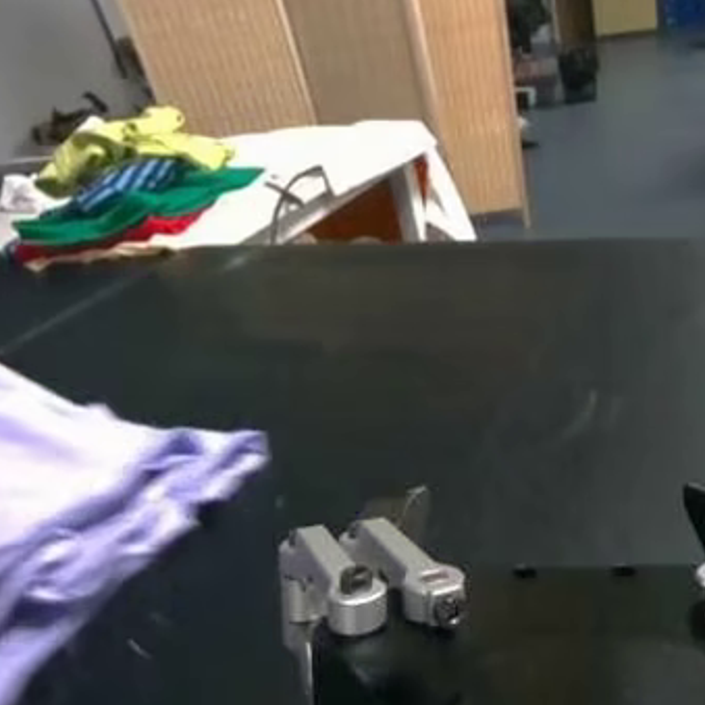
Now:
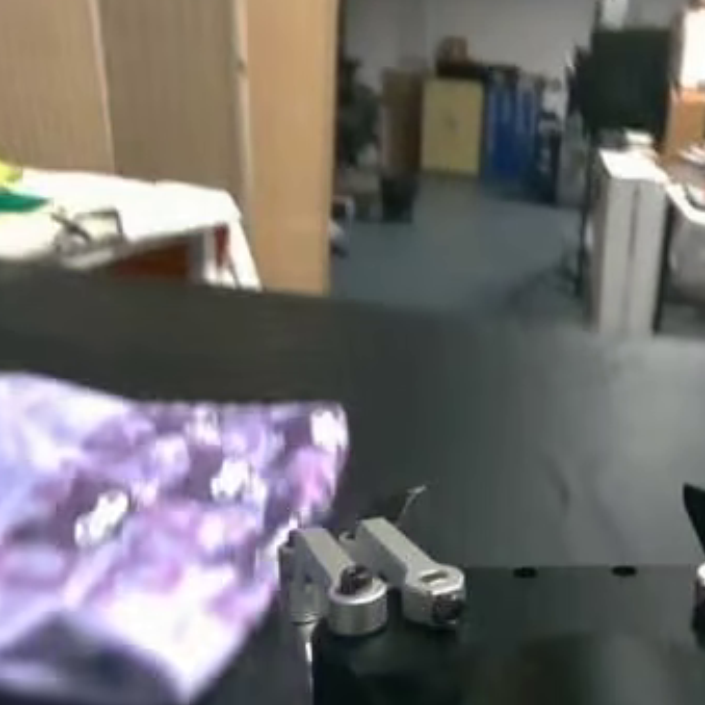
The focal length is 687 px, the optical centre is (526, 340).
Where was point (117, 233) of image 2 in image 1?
[325, 191]
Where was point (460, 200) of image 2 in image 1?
[645, 62]
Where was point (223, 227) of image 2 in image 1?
[421, 158]
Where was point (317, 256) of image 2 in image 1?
[510, 160]
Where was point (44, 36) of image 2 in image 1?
out of view
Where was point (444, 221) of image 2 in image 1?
[631, 90]
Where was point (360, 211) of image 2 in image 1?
[543, 97]
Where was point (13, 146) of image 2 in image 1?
[227, 107]
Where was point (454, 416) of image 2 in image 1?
out of view
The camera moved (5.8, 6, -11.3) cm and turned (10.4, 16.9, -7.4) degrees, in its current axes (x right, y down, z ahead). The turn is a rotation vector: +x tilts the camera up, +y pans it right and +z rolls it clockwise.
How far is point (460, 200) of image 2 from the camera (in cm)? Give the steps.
In image 1: (645, 62)
Lens distortion: small
With the camera's turn undone = (645, 62) rotated by (-10.4, -16.9, 7.4) degrees = (465, 205)
Parallax in x = 465 - 460 = 5 px, too small to triangulate
Estimated depth ≈ 601.3 cm
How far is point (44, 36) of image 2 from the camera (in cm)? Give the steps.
In image 1: out of view, so can't triangulate
Estimated depth ≈ 208.6 cm
